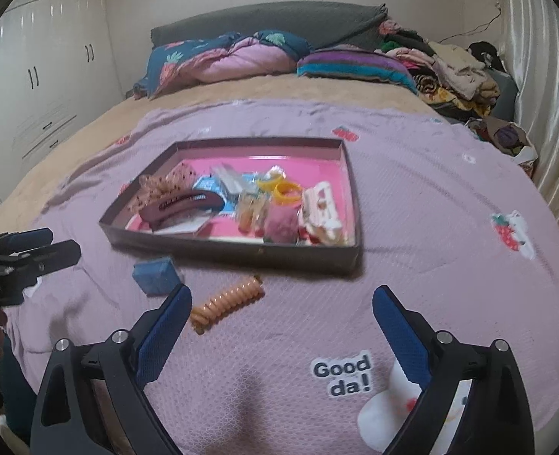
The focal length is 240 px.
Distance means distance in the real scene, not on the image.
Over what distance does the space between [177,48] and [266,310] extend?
1.509m

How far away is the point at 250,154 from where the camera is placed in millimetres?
383

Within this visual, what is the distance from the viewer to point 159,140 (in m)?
0.471

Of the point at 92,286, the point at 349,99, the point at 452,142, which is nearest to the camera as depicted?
the point at 92,286

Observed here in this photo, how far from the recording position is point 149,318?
0.078 meters

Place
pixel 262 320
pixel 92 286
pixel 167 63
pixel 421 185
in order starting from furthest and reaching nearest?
pixel 167 63 > pixel 421 185 > pixel 92 286 > pixel 262 320

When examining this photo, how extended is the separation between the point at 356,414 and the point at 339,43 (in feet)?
6.995

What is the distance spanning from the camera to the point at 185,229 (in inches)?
9.74

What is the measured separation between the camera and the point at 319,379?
0.487 ft

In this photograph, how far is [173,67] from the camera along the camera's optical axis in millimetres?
983

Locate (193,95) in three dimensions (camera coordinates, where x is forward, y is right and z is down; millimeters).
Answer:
(918, -404, -612)

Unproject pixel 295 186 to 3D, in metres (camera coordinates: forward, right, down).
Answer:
(0.296, 0.020, -0.053)

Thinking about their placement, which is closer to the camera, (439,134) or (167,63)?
(439,134)

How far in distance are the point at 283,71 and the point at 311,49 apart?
0.224 metres

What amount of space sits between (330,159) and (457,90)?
1.508 meters

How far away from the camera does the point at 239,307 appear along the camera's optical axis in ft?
0.646

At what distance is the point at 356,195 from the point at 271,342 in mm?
171

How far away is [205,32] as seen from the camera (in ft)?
4.782

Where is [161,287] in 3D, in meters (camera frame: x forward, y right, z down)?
(0.199, -0.113, 0.057)

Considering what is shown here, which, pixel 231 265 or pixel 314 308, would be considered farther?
pixel 231 265

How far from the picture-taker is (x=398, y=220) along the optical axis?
251 millimetres

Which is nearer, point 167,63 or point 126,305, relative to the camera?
point 126,305
